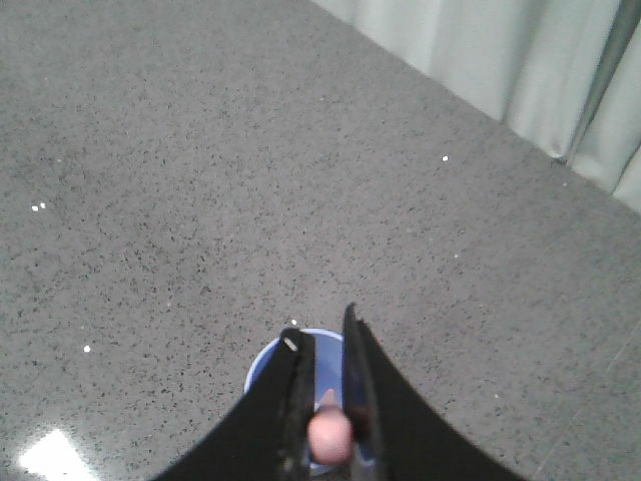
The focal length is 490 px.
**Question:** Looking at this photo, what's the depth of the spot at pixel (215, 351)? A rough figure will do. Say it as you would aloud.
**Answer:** Forty-one centimetres.

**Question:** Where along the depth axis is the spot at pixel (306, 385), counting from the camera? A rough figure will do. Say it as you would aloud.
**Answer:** Nine centimetres.

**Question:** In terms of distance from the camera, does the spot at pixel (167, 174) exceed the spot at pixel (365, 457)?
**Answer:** Yep.

